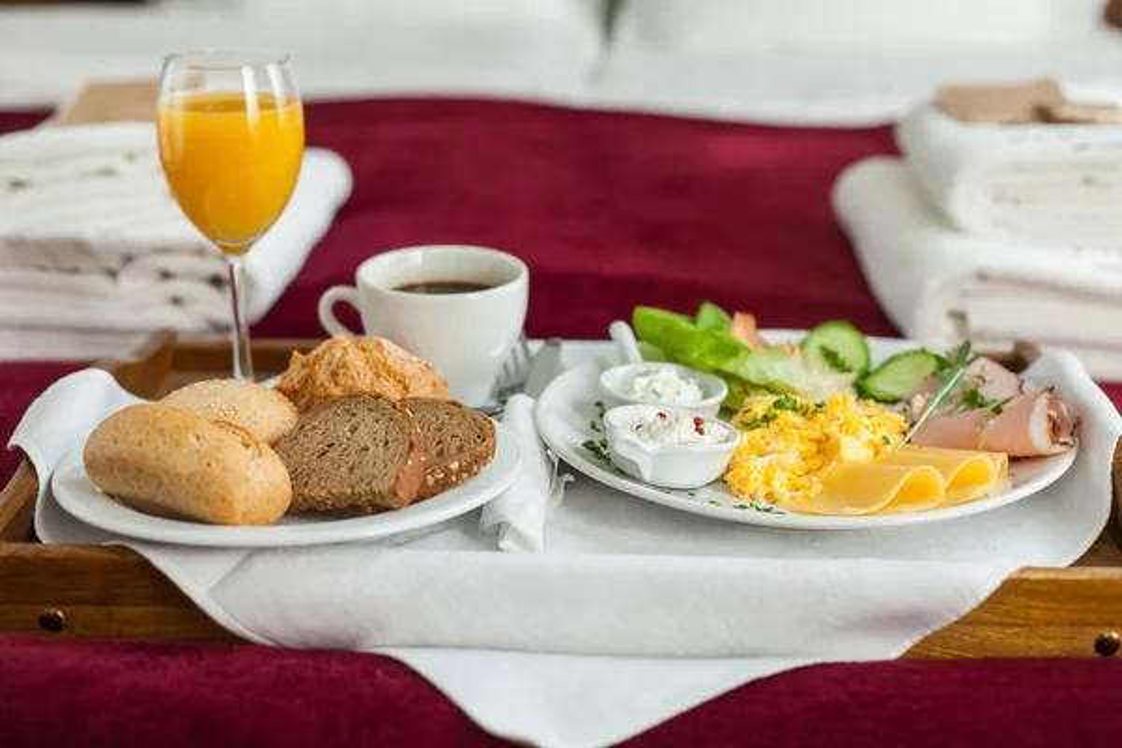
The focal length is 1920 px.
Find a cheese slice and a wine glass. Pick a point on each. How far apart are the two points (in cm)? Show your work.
Cheese slice: at (906, 483), depth ≈ 88.0 cm
Wine glass: at (230, 154), depth ≈ 105.2 cm
Gap in the image plane ≈ 37.9 cm
Depth gap = 105.2 − 88.0 = 17.2 cm
Distance = √(gap in the image plane² + depth gap²) = √(37.9² + 17.2²) = 41.6 cm
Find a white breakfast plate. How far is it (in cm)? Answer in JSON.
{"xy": [719, 500], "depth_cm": 89.5}
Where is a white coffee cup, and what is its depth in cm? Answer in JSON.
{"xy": [442, 316], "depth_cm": 101.5}
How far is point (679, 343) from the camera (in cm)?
103.5
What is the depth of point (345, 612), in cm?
83.1
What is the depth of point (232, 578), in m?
0.833
